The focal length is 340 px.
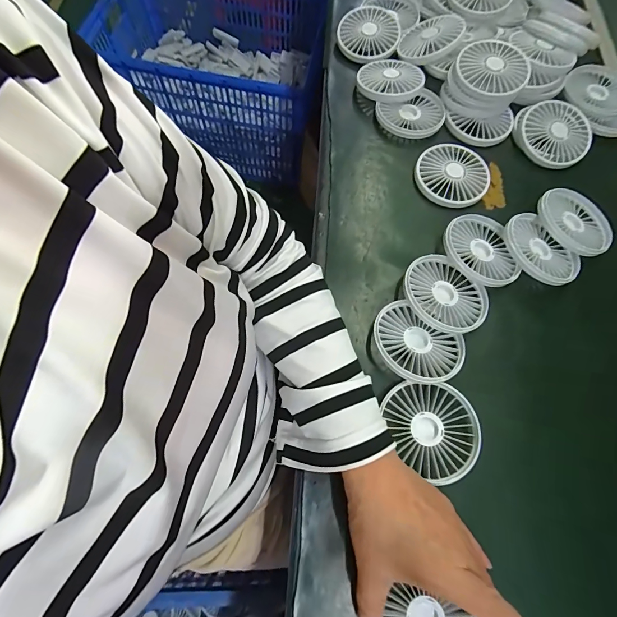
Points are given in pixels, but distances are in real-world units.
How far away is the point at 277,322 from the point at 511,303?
0.870ft

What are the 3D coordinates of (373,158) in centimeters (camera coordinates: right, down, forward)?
(8.1, -18.7, 42.5)

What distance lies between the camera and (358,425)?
25.1 cm

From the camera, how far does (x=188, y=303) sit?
7.87 inches

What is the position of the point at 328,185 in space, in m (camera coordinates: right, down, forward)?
(0.024, -0.150, 0.413)

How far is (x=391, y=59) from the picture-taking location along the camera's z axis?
1.534ft

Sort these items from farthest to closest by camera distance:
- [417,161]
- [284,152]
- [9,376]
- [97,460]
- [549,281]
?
[284,152]
[417,161]
[549,281]
[97,460]
[9,376]

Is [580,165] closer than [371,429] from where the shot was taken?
No

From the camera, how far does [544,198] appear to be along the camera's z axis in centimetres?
39.3

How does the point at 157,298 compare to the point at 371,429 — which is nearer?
the point at 157,298

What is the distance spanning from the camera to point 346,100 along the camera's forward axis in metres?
0.46

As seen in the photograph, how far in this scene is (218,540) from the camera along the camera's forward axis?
339 mm

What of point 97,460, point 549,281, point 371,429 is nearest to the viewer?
point 97,460

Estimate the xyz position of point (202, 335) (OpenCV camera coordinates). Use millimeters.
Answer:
(-65, 16, 208)

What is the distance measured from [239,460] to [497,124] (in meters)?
0.50

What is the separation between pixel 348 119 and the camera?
1.474 ft

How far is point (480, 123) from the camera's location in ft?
1.44

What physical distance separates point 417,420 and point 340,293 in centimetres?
14.4

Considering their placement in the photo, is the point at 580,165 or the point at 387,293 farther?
the point at 580,165

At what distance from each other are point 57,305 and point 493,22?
2.099 feet

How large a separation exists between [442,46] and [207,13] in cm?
102.0

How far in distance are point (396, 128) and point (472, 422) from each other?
1.158ft

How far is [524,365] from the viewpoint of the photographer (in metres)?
0.37
